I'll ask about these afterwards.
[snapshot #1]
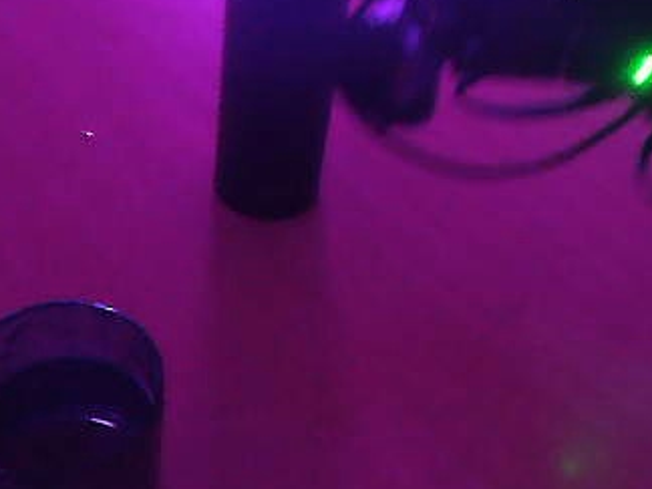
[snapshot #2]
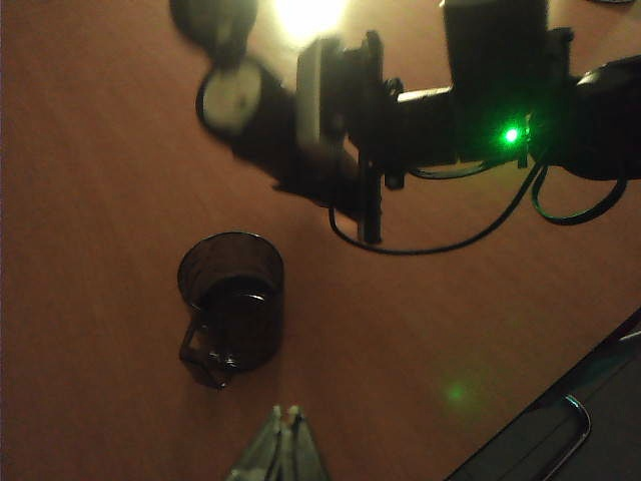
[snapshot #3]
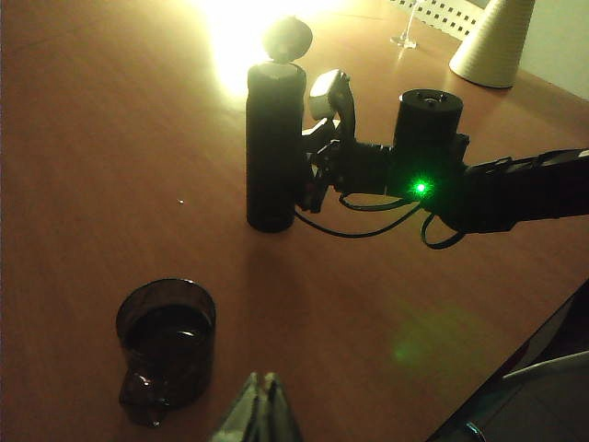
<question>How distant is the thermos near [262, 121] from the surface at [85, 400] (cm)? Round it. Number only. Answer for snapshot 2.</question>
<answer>27</answer>
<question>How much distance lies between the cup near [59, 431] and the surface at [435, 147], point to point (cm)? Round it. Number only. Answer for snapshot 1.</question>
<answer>32</answer>
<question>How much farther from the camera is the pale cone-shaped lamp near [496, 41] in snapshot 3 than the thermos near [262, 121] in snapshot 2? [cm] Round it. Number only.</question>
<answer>69</answer>
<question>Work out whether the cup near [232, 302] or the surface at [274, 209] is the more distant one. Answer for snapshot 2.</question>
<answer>surface at [274, 209]</answer>
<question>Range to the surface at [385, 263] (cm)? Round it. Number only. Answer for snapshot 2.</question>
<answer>47</answer>
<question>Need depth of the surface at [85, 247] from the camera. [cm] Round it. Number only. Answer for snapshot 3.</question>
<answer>51</answer>
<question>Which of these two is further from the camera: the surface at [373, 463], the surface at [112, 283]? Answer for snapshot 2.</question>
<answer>surface at [112, 283]</answer>
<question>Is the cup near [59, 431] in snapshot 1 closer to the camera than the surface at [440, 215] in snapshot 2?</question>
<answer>Yes.</answer>
